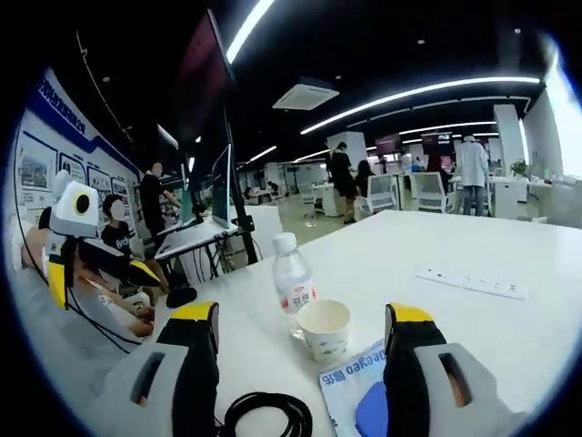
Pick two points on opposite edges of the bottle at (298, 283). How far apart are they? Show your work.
Real size ≈ 5.5 cm
Edge pixels: (276, 289), (313, 280)
Size in pixels = √((313 − 276)² + (289 − 280)²) = 38 px
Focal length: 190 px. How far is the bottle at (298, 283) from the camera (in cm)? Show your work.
Depth = focal length × real size / size in pixels = 190 × 5.5 / 38 = 27.5 cm
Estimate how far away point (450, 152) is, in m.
2.239
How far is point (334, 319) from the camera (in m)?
0.219
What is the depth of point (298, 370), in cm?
21.2
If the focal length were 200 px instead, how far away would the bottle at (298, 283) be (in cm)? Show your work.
Depth = focal length × real size / size in pixels = 200 × 5.5 / 38 = 28.9 cm
